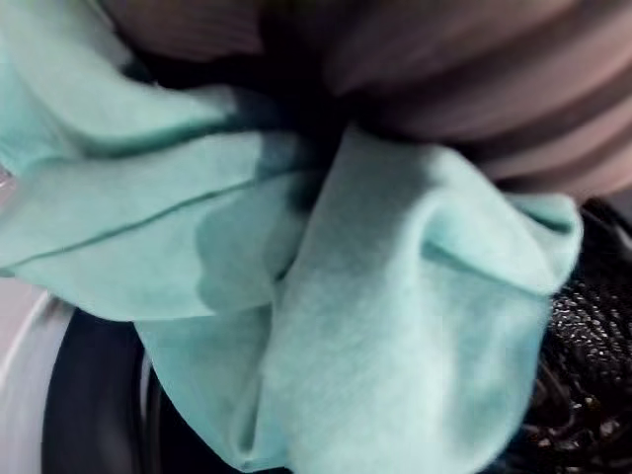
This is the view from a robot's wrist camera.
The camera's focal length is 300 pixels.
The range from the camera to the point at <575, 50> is 1.6 in.
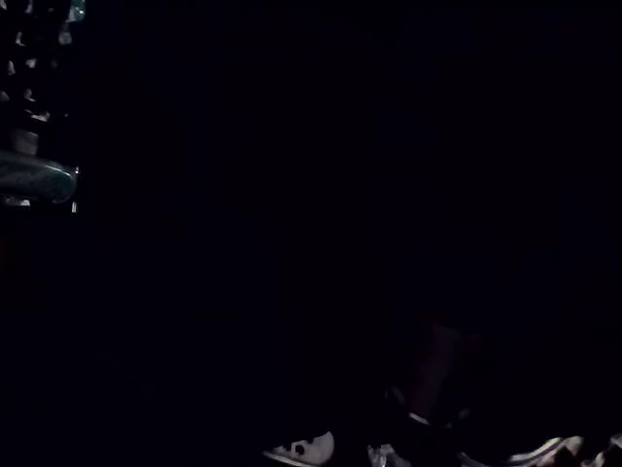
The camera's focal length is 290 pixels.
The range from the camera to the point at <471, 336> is 5.7 in.
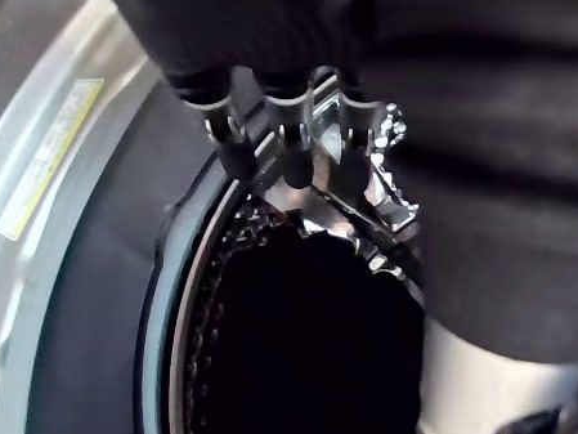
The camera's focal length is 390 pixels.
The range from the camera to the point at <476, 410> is 2.5 in.
